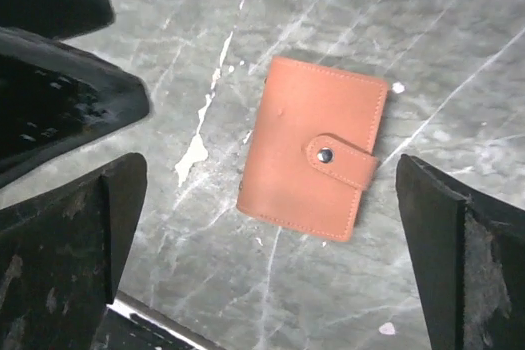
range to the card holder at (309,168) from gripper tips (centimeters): 12
